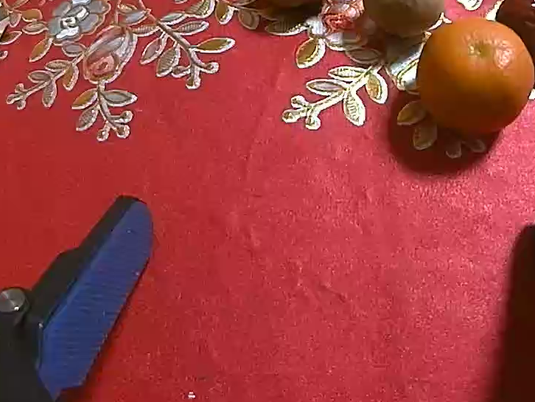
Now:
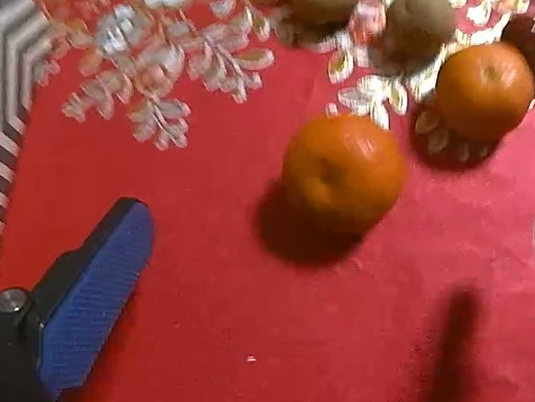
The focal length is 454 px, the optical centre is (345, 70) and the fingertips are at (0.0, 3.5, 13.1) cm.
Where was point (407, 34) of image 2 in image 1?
[386, 9]
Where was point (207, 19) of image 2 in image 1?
[166, 6]
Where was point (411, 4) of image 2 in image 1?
out of view
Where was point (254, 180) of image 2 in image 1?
[203, 175]
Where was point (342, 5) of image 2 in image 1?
out of view
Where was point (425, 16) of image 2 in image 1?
out of view
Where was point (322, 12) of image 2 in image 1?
out of view
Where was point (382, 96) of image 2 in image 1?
[358, 86]
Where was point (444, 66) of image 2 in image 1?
[428, 44]
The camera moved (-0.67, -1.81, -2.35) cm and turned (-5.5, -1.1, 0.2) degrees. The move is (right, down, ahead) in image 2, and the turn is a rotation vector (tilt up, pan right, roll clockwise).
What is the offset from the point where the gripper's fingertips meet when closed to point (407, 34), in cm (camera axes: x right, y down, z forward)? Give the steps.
In image 1: (386, 9)
Lens distortion: small
Without the rotation = (386, 9) rotated by (5.5, 1.1, -0.2) degrees = (395, -36)
Disparity in y = -36 - 34 = -70 px
Pixels from centre = -36 - 70 = -106 px
Depth = (focal length * move down - pixels from centre * move ahead) / disparity = (454 * (-1.81) - (-106) * (-2.35)) / (-70) = (-821.74 - 249.1) / (-70) = -1070.84 / (-70) = 15.3 cm
Right of the camera = (x - centre x) * depth / focal length = (407 - 345) * 15.3 / 454 = 2.1 cm
Down from the camera = (y - centre y) * depth / focal length = (34 - 70) * 15.3 / 454 = -1.2 cm
From the fingertips = (right, down, depth) - fingertips = (2.1, -1.2, 15.3) - (0.0, 3.5, 13.1) = (2.1, -4.7, 2.2) cm
Between the fingers? no
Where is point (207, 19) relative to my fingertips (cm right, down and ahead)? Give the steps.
In image 1: (166, 6)
Lens distortion: noticeable, but triangulation still works here
Without the rotation = (166, 6) rotated by (5.5, 1.1, -0.2) degrees = (173, -38)
Disparity in y = -38 - 19 = -57 px
Pixels from centre = -38 - 70 = -108 px
Depth = (focal length * move down - pixels from centre * move ahead) / disparity = (454 * (-1.81) - (-108) * (-2.35)) / (-57) = (-821.74 - 253.8) / (-57) = -1075.54 / (-57) = 18.9 cm
Right of the camera: about -6.0 cm
Down from the camera: about -2.2 cm
From the fingertips = (right, down, depth) - fingertips = (-6.0, -2.2, 18.9) - (0.0, 3.5, 13.1) = (-6.0, -5.7, 5.8) cm
Between the fingers? no
